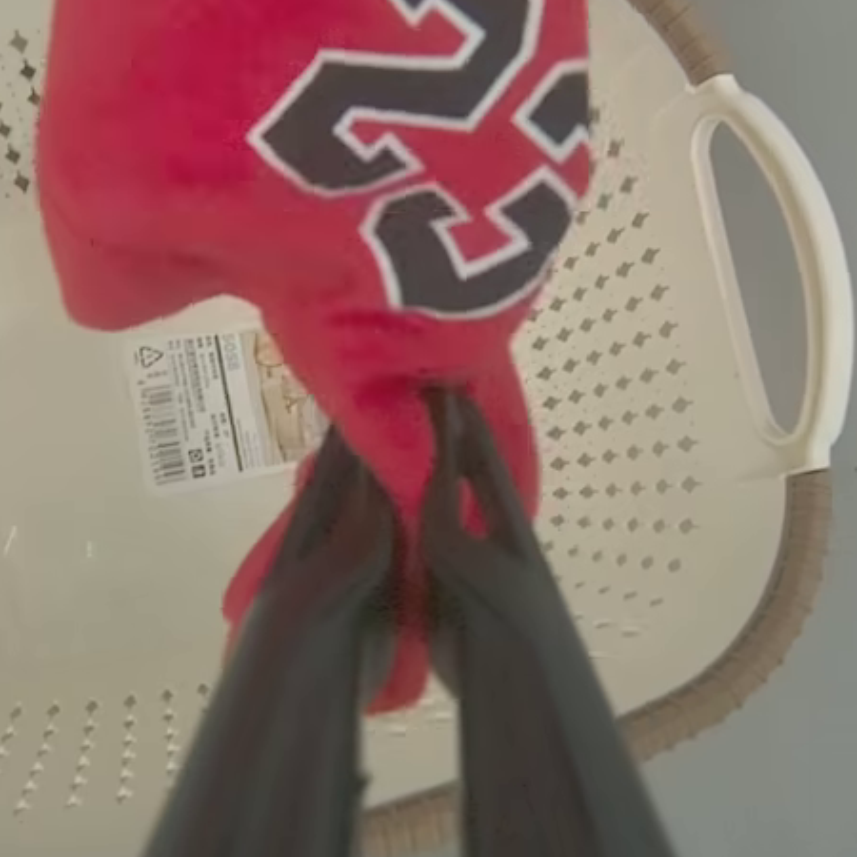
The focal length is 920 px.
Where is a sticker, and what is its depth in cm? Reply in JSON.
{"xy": [231, 423], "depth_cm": 36.2}
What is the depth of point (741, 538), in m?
0.262
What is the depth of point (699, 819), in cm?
38.0
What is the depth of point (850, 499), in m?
0.429
